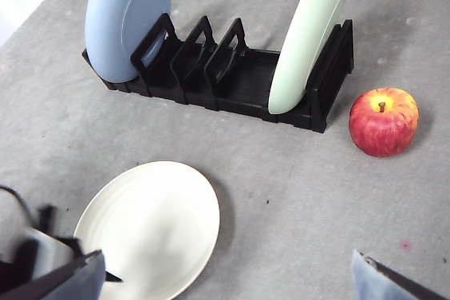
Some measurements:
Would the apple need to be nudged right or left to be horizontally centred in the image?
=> Left
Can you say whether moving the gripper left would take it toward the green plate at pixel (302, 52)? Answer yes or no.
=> No
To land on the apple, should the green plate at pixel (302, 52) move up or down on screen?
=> Down
